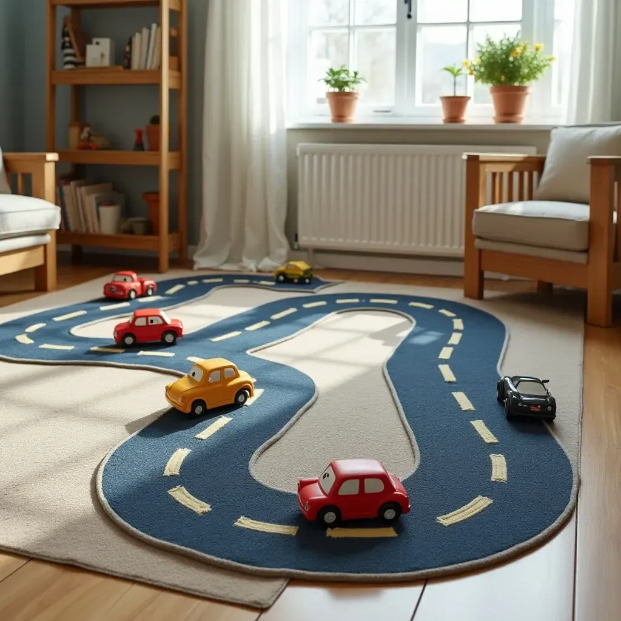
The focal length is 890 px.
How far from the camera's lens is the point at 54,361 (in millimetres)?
2549

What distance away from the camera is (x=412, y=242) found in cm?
433

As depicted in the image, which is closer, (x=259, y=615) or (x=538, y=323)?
(x=259, y=615)

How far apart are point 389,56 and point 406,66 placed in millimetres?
114

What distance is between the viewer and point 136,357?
2.60 meters

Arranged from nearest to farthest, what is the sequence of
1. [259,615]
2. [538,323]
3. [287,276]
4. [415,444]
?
[259,615] → [415,444] → [538,323] → [287,276]

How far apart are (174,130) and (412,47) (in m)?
1.29

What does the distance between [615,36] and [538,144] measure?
0.56 metres

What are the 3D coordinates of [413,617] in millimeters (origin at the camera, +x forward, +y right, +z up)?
(1251, 145, -431)

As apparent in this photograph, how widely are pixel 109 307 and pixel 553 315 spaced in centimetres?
168

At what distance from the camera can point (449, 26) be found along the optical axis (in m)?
4.29

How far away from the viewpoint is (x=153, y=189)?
15.6 feet

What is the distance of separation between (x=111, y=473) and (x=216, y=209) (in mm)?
2945

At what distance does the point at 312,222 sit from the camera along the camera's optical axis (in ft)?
14.7

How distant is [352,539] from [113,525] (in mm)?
405

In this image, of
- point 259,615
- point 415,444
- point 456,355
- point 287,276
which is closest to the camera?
point 259,615

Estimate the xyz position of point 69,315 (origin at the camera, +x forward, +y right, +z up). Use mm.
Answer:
(3230, -875, -17)

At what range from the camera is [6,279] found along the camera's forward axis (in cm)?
405

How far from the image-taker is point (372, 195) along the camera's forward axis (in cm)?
436

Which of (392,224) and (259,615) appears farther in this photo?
(392,224)

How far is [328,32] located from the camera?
14.7 ft

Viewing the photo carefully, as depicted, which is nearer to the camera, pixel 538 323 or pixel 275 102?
pixel 538 323

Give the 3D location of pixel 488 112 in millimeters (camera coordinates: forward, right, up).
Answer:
(4270, 854, 950)
